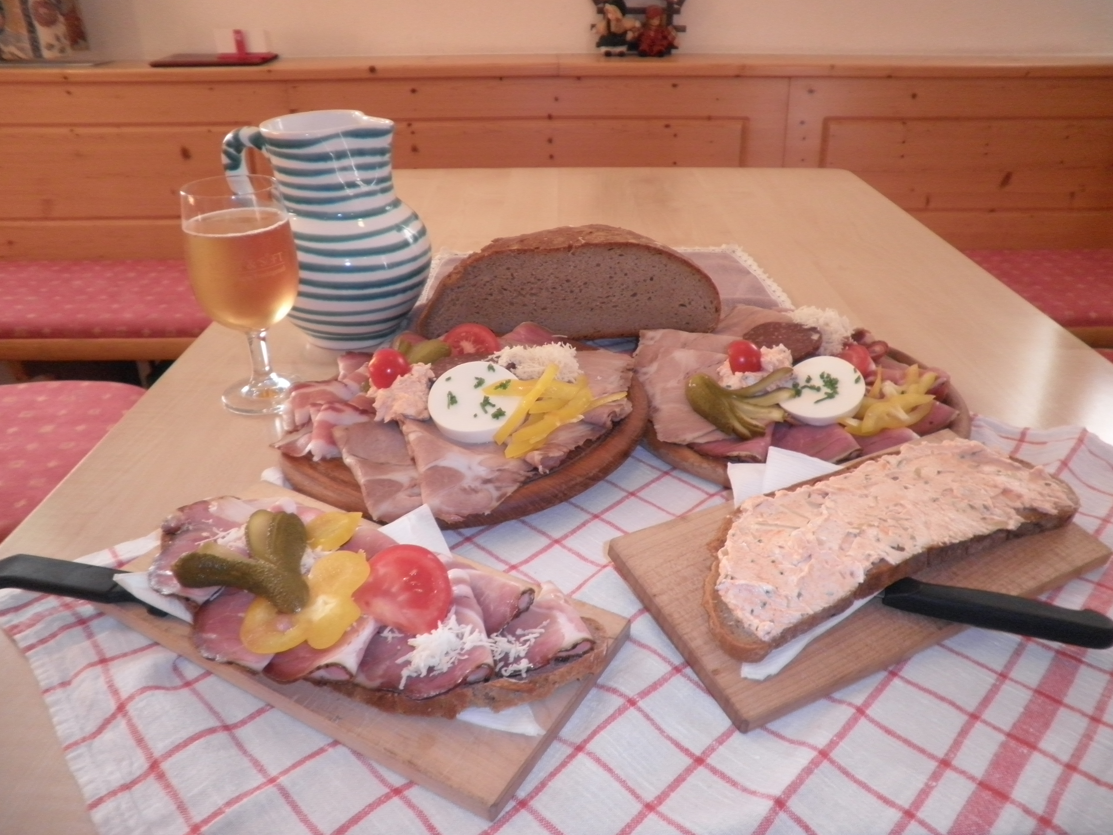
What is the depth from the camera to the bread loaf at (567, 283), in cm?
87.3
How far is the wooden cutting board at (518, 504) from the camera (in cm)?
66.9
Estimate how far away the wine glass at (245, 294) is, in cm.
66.3
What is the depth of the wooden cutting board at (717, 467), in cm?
68.7
